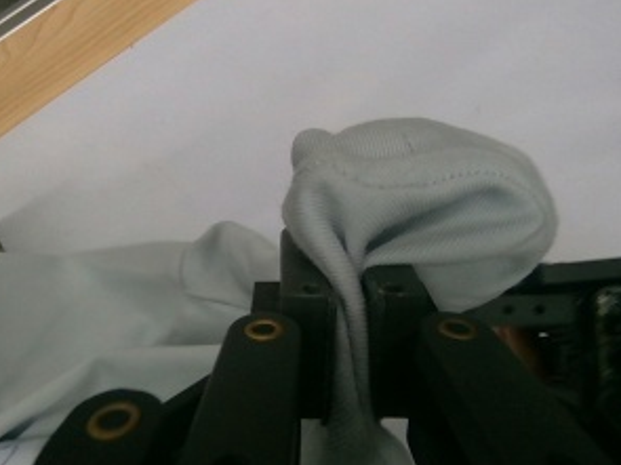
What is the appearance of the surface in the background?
A plain, pale, whitish surface.
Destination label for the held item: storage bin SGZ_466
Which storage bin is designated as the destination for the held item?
Storage bin SGZ_466
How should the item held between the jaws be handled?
Grip it gently and avoid snagging it.
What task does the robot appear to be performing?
The gripper appears to be grasping and manipulating a piece of fabric.
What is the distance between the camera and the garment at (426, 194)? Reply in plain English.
The range from the camera to the garment at (426, 194) is 3.8 inches.
